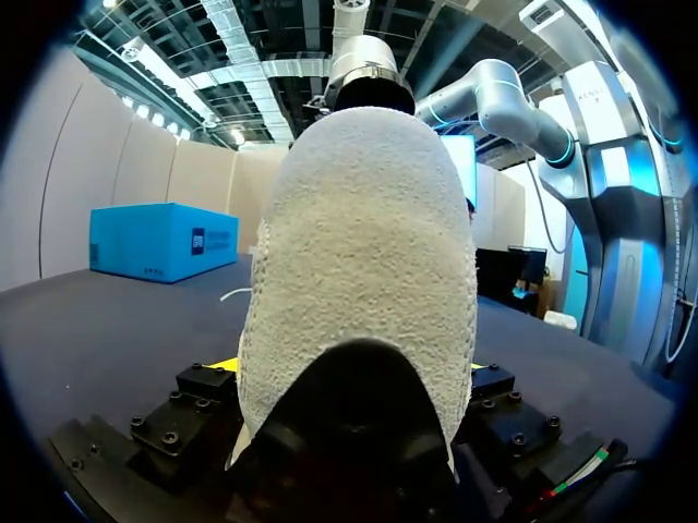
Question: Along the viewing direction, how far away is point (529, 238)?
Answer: Roughly 240 centimetres.

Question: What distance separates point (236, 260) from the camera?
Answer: Roughly 67 centimetres.

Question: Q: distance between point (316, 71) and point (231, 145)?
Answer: roughly 313 centimetres

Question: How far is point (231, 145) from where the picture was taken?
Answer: The depth is 468 centimetres.

